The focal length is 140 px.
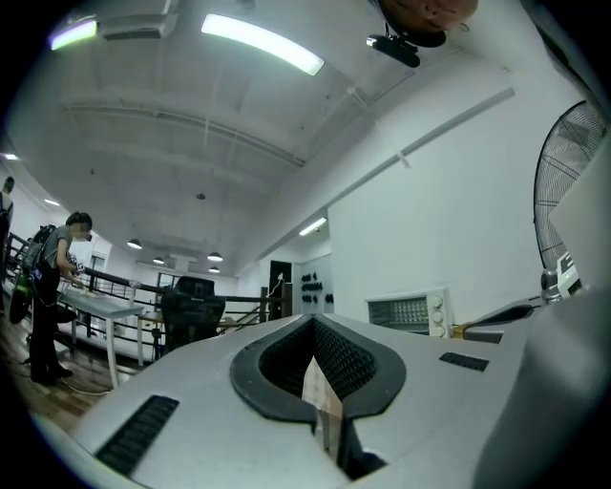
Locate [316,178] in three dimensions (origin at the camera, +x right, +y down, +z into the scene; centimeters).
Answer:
(10.7, -97.3, 206.1)

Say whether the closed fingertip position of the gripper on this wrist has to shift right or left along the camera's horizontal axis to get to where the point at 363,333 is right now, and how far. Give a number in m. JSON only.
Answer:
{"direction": "right", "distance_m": 0.024}

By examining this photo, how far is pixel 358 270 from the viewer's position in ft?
4.139

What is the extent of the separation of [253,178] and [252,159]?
0.497 metres

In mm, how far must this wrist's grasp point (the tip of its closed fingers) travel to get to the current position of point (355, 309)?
1269

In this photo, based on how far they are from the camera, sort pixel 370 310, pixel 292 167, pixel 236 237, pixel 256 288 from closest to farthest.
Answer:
pixel 370 310 < pixel 292 167 < pixel 256 288 < pixel 236 237

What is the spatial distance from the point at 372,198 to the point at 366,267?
0.651m

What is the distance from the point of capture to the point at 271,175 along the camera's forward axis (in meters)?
2.902

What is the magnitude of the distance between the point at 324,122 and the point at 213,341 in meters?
2.457

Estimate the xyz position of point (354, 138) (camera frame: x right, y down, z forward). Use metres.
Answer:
(0.560, -1.287, 1.522)

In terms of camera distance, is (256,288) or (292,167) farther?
(256,288)

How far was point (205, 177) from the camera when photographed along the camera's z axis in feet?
8.572

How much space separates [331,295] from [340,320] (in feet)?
12.872

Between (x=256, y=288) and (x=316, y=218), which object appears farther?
(x=256, y=288)

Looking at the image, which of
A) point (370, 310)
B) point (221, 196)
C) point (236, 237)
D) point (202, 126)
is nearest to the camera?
point (370, 310)

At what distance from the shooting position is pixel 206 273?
5.269m

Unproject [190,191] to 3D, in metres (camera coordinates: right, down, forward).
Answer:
(-2.915, -1.261, 2.852)

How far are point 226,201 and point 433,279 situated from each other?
4214mm

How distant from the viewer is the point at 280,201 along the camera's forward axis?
3.074m

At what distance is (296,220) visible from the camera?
232.2 centimetres

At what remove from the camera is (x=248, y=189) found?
318.7 centimetres

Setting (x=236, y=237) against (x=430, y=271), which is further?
(x=236, y=237)

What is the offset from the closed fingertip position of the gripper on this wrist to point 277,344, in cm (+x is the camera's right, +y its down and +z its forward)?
(-2.6, 0.4, -4.0)

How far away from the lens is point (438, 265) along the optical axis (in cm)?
73.9

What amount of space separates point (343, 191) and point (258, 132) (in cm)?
170.7

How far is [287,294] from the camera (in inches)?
90.04

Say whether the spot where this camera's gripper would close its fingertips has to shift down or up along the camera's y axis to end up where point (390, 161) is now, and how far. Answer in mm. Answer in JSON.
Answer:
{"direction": "up", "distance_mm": 795}
